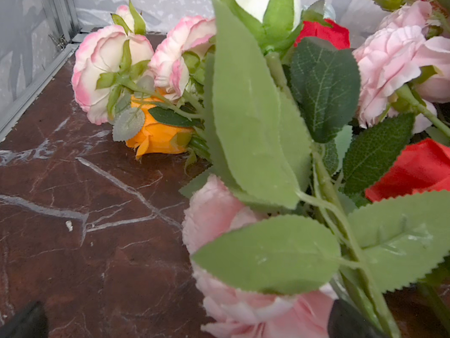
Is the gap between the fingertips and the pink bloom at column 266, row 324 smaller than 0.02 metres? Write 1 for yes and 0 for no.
0
